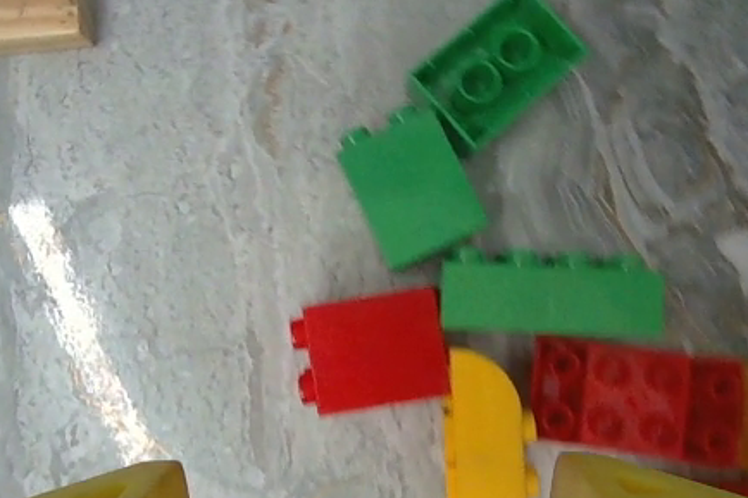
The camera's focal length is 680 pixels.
To get the yellow curved lego located at (485, 485) over to the red lego located at (371, 348), would it have to go right or left in the image? -> left
To reach the yellow curved lego located at (485, 485) in this image, which way should the red lego located at (371, 348) go vertically? -> down
Does the red lego located at (371, 348) measure wider than 1.9 cm? -> yes
